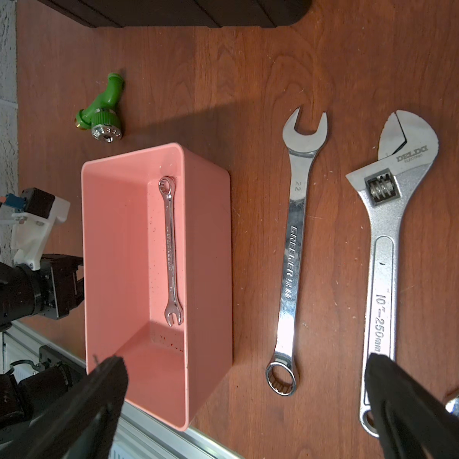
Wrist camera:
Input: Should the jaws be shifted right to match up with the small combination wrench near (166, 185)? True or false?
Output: false
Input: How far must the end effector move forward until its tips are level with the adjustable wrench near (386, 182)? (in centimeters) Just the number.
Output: 13.1
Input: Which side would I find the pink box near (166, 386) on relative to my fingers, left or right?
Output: left
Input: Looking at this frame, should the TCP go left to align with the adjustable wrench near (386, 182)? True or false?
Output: false
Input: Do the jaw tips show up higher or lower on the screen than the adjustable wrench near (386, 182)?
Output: lower
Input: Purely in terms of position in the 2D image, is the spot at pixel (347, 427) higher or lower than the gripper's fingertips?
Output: lower
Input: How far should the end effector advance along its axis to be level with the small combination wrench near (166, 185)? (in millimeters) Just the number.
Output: 257
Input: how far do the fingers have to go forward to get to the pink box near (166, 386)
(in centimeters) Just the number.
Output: 11.1
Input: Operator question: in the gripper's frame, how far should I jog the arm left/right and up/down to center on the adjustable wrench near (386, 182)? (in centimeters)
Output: right: 10.3; up: 2.8
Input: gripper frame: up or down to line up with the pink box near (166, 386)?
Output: down
